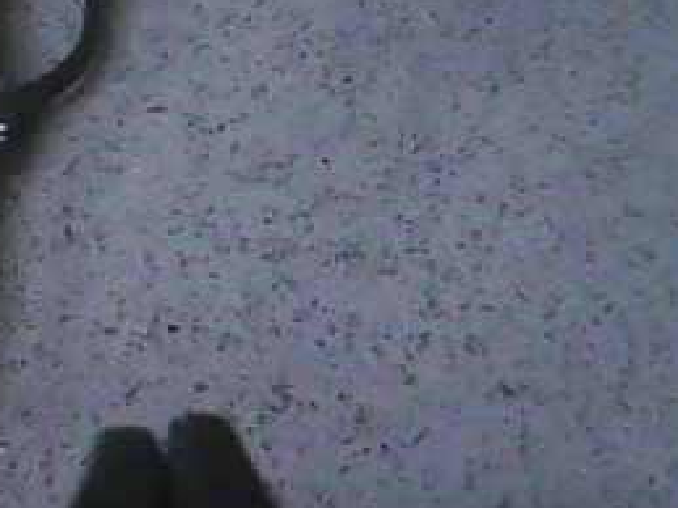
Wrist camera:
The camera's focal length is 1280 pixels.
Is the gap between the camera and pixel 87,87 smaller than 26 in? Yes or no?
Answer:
Yes.
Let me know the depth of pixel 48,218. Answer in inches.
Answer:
11.3
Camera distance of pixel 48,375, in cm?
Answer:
27.3
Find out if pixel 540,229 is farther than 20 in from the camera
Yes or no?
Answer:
No.
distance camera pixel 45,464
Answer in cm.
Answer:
26.6
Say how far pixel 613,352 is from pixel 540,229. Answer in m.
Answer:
0.032
